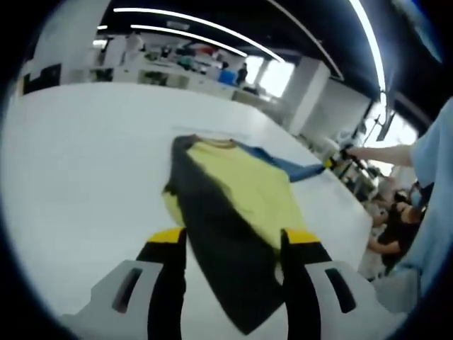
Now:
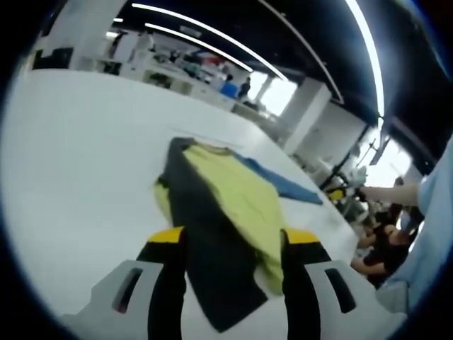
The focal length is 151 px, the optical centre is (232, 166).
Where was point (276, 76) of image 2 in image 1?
[272, 58]
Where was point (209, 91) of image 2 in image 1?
[207, 81]
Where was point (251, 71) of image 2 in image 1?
[246, 56]
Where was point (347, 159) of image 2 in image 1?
[354, 137]
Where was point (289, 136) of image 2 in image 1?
[292, 116]
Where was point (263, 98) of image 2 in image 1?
[262, 81]
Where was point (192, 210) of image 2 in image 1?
[203, 212]
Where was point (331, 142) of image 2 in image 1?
[336, 120]
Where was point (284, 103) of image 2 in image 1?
[284, 84]
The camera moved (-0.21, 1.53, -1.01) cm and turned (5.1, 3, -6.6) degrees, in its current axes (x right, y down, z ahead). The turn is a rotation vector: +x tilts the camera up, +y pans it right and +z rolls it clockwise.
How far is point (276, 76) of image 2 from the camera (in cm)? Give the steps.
Match in image 1: (272, 58)
Lens distortion: too large to triangulate
Depth ≈ 490.7 cm
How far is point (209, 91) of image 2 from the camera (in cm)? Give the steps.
Match in image 1: (207, 81)
Lens distortion: too large to triangulate
Depth ≈ 215.1 cm
